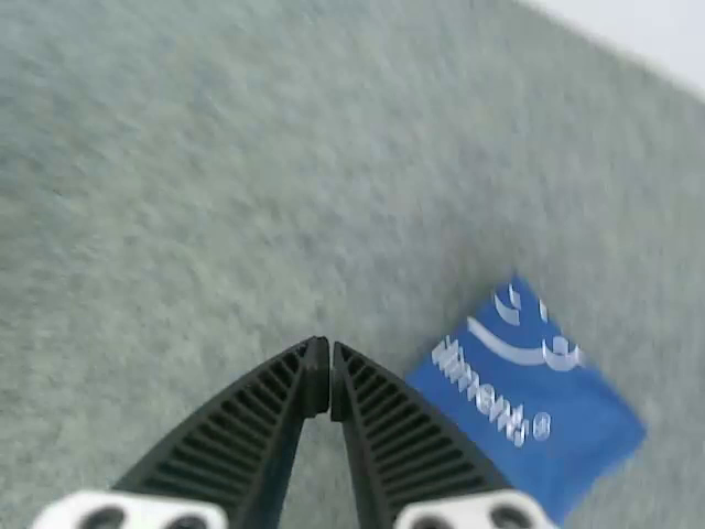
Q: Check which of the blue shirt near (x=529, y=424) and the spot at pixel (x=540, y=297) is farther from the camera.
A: The spot at pixel (x=540, y=297)
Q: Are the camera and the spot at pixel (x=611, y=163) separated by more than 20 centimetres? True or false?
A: True
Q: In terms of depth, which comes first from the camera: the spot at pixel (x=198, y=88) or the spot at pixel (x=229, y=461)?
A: The spot at pixel (x=229, y=461)
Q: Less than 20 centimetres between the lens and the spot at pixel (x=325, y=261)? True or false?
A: False
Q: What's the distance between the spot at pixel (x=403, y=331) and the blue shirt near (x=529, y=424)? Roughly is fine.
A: Approx. 10 centimetres
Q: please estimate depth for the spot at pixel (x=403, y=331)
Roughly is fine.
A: Approx. 33 centimetres
